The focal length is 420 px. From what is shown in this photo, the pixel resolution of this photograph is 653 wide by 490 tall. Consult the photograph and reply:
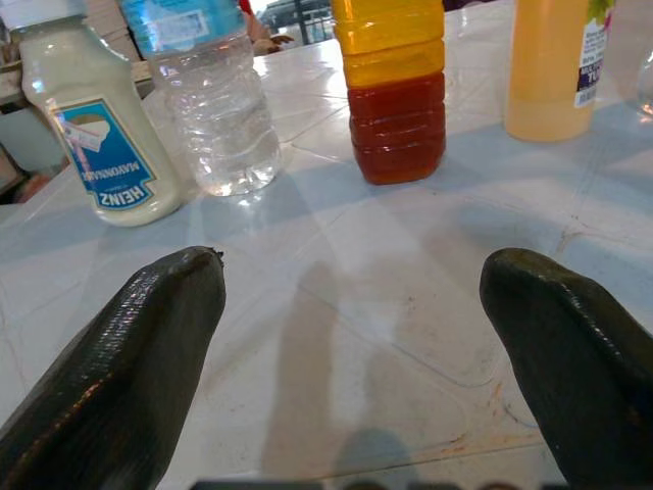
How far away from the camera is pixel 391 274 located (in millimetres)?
189

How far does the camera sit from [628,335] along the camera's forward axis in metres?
0.064

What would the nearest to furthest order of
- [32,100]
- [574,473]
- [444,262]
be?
1. [574,473]
2. [444,262]
3. [32,100]

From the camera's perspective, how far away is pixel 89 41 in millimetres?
224

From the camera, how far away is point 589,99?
9.70 inches

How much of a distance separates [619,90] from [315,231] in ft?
0.853

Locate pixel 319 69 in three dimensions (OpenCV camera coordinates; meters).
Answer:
(-0.014, -0.233, 0.546)

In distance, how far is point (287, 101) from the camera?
45.5 centimetres

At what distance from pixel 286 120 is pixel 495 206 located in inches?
9.70

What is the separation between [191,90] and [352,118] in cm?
9.3

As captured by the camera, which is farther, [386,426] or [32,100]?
[32,100]

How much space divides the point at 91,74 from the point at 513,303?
241mm

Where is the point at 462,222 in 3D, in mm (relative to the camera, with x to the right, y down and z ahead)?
(67, -13, 212)

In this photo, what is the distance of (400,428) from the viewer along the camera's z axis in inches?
5.09

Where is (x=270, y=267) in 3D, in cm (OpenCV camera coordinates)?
(-3.0, 1.1, 21.1)

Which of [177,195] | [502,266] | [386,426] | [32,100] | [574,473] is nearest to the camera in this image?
[574,473]

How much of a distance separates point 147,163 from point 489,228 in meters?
0.201

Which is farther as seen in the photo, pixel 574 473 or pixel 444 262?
pixel 444 262

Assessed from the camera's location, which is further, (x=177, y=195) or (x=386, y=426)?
(x=177, y=195)

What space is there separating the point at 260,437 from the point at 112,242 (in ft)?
0.612

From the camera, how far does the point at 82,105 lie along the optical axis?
227mm

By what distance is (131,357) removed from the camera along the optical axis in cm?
6.2

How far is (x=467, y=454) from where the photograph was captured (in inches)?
4.68
